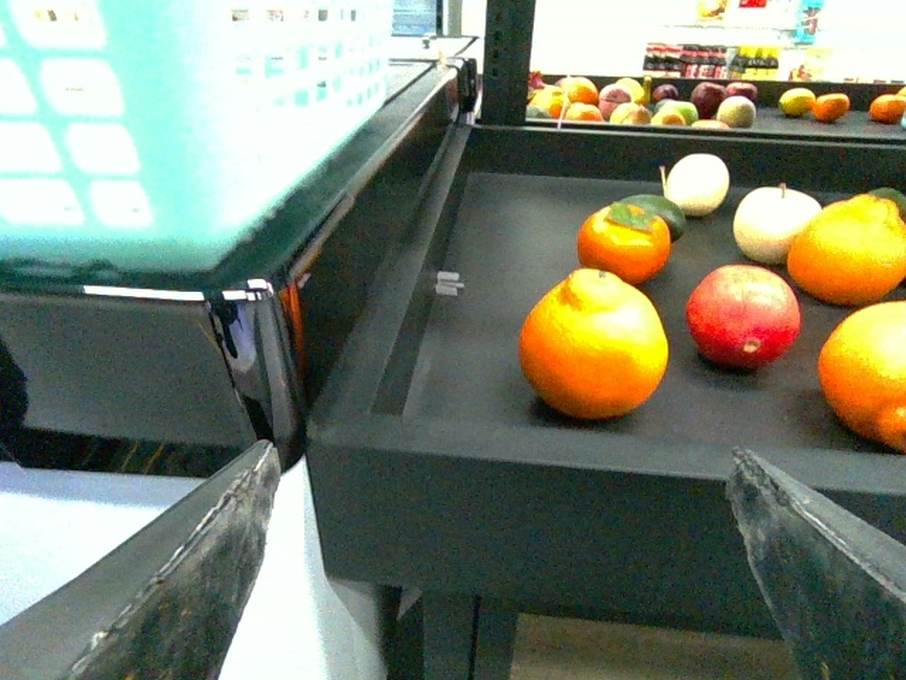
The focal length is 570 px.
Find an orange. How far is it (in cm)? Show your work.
Pixel: (592, 340)
Opposite edges: (543, 297), (646, 399)
Span in pixels = √((646 - 543)² + (399 - 297)²) = 145 px
True span ≈ 8.7 cm
Distance from the camera = focal length × true span / span in pixels = 570 × 8.7 / 145 = 34.2 cm
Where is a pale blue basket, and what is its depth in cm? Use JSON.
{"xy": [162, 121], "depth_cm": 15.9}
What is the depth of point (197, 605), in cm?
7.5
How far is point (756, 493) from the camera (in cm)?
9.2
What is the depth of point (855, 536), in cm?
7.6
